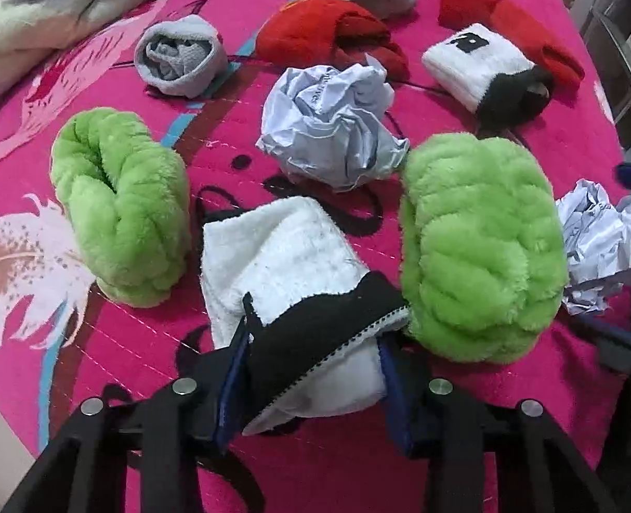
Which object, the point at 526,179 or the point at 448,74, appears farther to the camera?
the point at 448,74

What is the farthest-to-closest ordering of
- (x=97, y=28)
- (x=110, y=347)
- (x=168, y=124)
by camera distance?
(x=97, y=28), (x=168, y=124), (x=110, y=347)

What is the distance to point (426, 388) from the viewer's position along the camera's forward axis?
7.5 centimetres

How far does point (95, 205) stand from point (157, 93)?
14.1 cm

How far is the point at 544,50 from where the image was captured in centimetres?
14.6

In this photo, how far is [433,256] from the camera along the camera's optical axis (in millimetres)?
93

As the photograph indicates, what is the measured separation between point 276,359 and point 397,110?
0.487 feet

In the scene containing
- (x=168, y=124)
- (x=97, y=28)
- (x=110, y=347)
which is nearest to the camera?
(x=110, y=347)

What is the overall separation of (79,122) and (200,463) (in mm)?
168

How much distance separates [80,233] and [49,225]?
0.12 metres

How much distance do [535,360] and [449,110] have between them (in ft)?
0.47

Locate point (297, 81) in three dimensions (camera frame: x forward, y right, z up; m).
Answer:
(0.117, -0.007, 0.072)

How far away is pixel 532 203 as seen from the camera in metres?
0.09

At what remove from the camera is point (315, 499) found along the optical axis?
0.359ft

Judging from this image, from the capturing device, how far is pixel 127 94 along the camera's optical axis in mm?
194

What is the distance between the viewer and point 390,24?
19.5 cm

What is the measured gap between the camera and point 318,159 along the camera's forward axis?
0.12 metres

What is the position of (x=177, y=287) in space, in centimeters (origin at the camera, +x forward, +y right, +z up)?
(13.9, -6.4, -1.5)

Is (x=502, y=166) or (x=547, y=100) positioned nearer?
(x=502, y=166)

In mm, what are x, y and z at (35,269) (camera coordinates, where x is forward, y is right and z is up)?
(151, -185, -10)

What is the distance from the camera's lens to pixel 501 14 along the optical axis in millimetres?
162

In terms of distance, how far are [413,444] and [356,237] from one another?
3.71 inches
